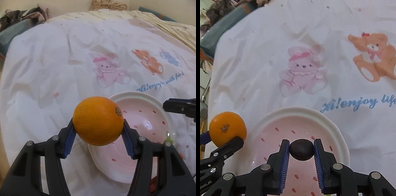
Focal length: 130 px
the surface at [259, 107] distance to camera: 10.5 inches
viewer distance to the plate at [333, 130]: 6.7 inches
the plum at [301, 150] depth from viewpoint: 4.1 inches
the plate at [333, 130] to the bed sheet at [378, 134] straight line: 2.6 inches
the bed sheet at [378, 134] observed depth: 5.7 inches
